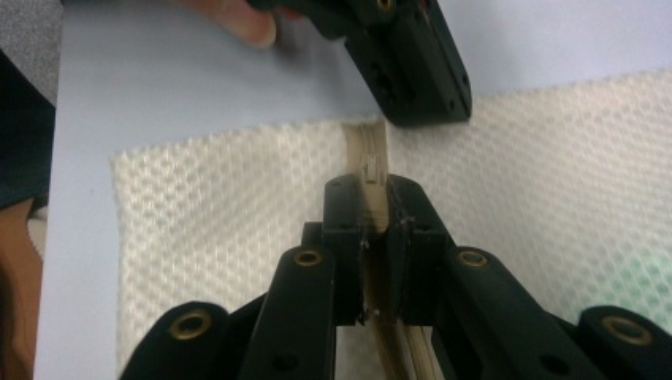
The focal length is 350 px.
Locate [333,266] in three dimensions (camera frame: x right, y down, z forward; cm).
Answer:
(0.0, 1.5, 6.6)

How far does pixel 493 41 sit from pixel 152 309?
0.521 feet

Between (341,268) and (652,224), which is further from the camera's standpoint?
(652,224)

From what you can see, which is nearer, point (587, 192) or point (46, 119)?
point (587, 192)

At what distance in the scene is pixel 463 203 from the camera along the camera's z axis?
117mm

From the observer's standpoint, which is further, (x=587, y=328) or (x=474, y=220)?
(x=474, y=220)

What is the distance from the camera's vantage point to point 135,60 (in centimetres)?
13.7

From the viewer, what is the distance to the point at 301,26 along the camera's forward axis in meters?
0.14

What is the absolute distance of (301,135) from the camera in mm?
122

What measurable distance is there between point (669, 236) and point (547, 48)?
0.265 feet

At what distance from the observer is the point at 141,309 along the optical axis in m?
0.11

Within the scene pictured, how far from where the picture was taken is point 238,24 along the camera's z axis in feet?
0.39

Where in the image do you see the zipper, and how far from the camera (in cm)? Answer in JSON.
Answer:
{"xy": [365, 146], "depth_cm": 10.4}

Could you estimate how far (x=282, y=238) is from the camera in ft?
0.37

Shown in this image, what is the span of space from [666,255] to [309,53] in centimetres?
14.0

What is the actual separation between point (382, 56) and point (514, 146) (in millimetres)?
63

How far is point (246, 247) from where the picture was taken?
11.1 centimetres

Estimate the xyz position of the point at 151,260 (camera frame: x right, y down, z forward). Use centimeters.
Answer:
(-5.9, 2.3, 11.0)
